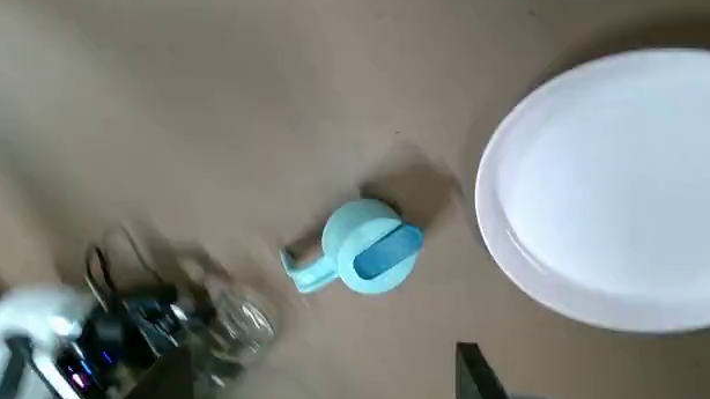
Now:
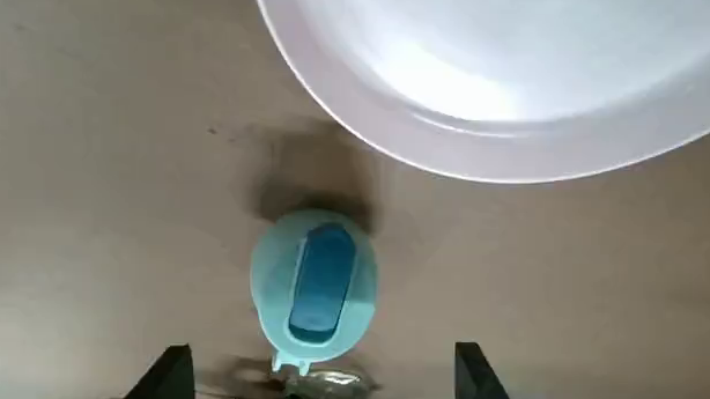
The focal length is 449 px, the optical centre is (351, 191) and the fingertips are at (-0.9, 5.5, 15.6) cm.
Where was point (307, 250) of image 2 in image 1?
[399, 228]
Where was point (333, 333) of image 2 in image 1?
[372, 278]
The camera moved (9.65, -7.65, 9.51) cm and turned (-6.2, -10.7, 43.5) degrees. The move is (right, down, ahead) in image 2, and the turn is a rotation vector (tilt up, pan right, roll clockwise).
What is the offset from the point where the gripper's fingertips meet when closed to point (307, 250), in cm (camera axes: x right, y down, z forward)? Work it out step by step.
In image 1: (399, 228)
Lens distortion: small
Without the rotation = (399, 228) rotated by (6.2, 10.7, -43.5) degrees = (474, 108)
Shift in x = 474 - 307 = 167 px
Pixels from centre = 474 - 351 = 123 px
Depth = (focal length × move right - pixels from centre × move ahead) / shift = (449 × 9.65 - 123 × 9.51) / 167 = (4332.85 - 1169.73) / 167 = 3163.12 / 167 = 18.9 cm
Right of the camera = (x - centre x) × depth / focal length = (307 - 351) × 18.9 / 449 = -1.9 cm
Down from the camera = (y - centre y) × depth / focal length = (250 - 191) × 18.9 / 449 = 2.5 cm
Offset = (right, down, depth) - fingertips = (-1.9, 2.5, 18.9) - (-0.9, 5.5, 15.6) = (-1.0, -3.0, 3.3) cm
If I closed now, would that point be between the fingertips? no
